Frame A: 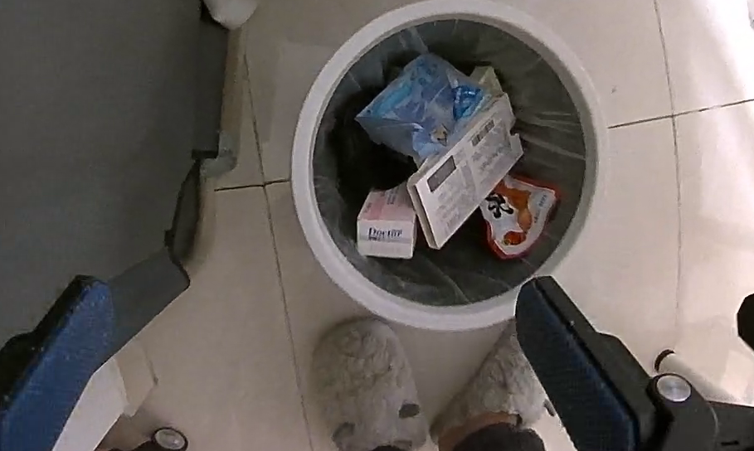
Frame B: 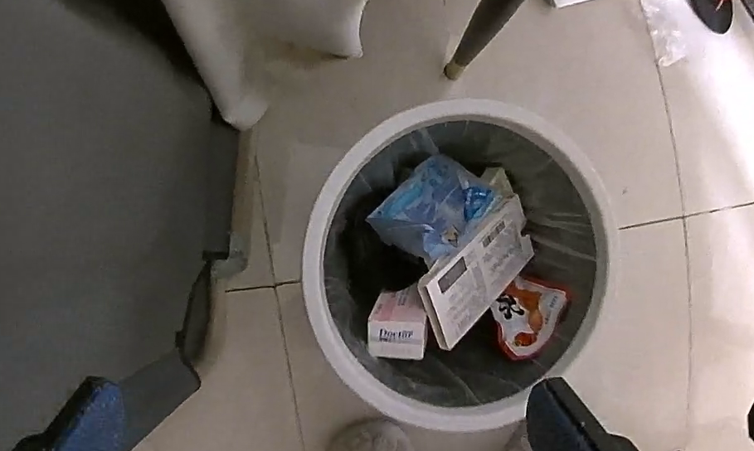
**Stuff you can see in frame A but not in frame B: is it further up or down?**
down

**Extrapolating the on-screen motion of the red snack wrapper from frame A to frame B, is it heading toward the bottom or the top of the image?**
the bottom

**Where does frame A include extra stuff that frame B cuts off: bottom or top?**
bottom

